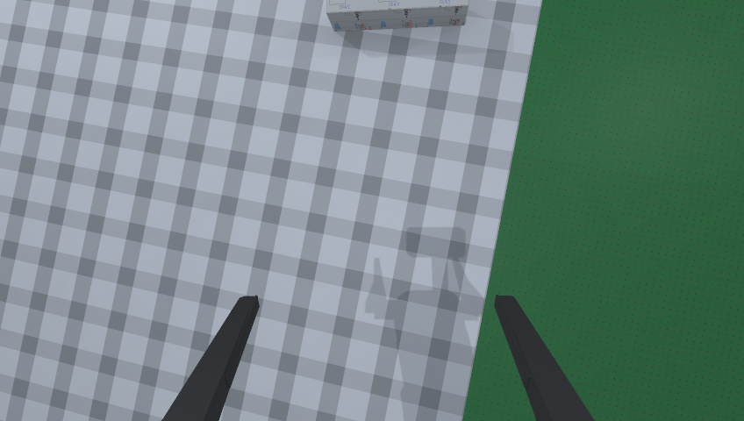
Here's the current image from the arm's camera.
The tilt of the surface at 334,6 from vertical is 90°.
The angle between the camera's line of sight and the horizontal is 83°.
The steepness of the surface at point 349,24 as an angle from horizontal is 90°.
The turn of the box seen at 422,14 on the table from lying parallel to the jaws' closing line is 1°.
